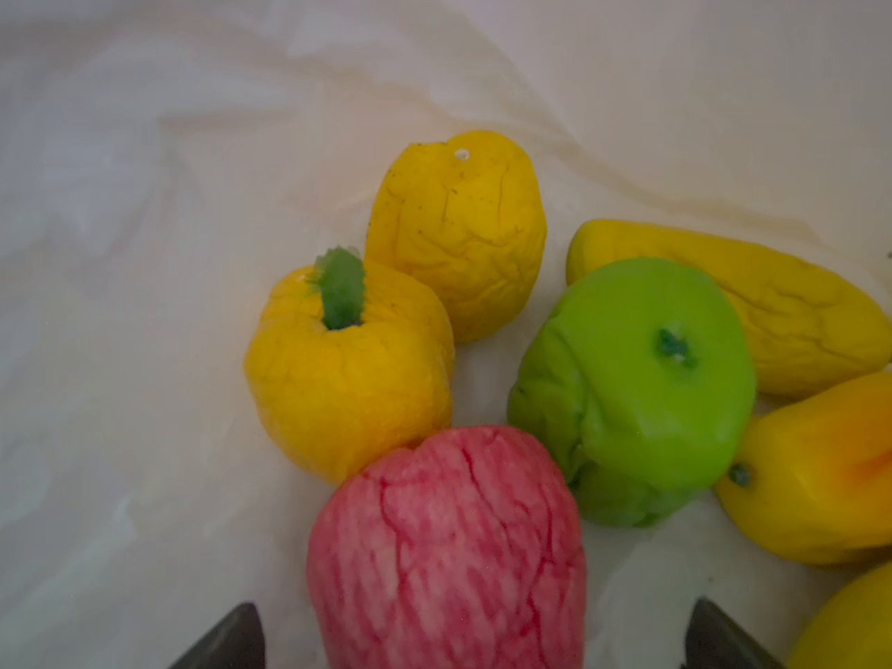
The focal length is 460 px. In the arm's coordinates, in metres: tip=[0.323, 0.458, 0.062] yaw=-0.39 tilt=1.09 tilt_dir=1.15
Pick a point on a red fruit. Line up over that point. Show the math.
Red fruit: pixel (448, 570)
Going straight down, the gripper lands at: (477, 621)
Gap right in the image ≈ -0.007 m
Gap up in the image ≈ 0.007 m
Image right, in the arm's axes = (cos(yaw), sin(yaw)) = (cos(-0.39), sin(-0.39)) = (0.925, -0.380)
Image up, in the arm's axes = (-sin(yaw), cos(yaw)) = (0.380, 0.925)
Move = gap right × image right + gap up × image up = -0.007 × (0.925, -0.380) + 0.007 × (0.380, 0.925) = (-0.004, 0.009) m
New position = tip + move = (0.323, 0.458) + (-0.004, 0.009) = (0.319, 0.467) m
Length of the move = √((-0.004)² + 0.009²) = 0.010 m
Lined up before the move (within 0.02 m)? 0.010 < 0.02, so yes
